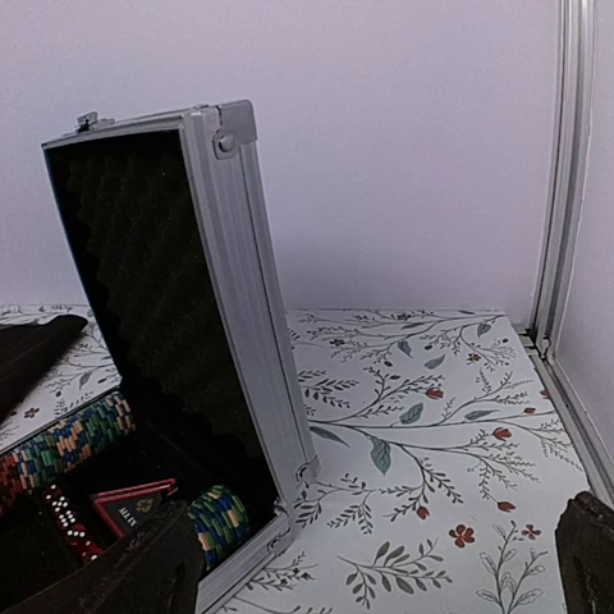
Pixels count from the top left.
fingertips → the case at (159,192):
15.8 centimeters
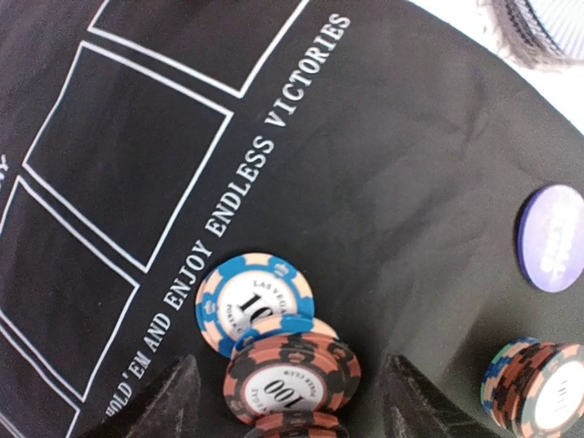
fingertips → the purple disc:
11.7 centimeters
